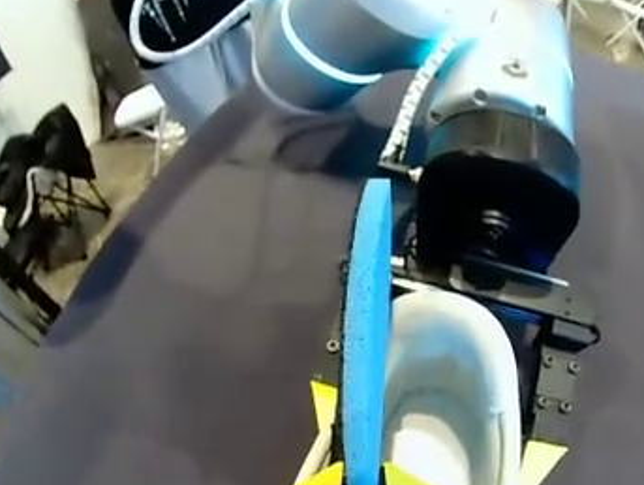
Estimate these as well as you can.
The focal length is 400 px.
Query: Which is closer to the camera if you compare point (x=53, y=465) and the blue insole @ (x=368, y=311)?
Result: The blue insole @ (x=368, y=311)
